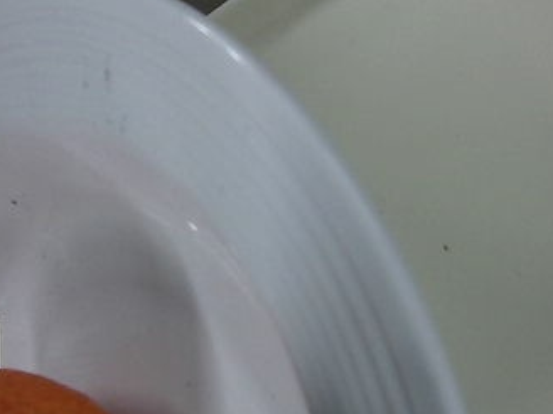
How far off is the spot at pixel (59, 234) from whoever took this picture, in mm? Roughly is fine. 182
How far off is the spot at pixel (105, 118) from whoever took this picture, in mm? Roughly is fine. 141
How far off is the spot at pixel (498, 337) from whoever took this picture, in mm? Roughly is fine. 210
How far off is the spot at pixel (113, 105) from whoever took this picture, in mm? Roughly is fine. 138
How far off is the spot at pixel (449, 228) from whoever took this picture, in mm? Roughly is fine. 216
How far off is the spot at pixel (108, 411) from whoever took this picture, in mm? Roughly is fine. 186
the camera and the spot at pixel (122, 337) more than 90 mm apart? yes
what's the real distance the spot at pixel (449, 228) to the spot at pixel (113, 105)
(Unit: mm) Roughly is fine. 112
